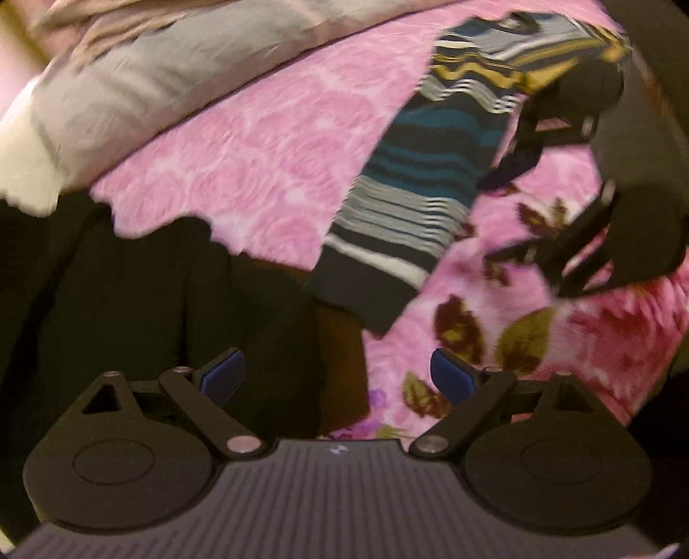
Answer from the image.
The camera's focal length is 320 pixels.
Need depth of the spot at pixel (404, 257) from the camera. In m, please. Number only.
0.298

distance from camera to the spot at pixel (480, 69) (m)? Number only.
0.369

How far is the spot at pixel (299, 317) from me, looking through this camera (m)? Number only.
0.252

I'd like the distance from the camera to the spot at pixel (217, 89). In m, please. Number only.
0.472

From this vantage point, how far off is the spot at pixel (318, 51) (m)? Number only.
0.501

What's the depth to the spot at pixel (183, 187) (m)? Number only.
0.414

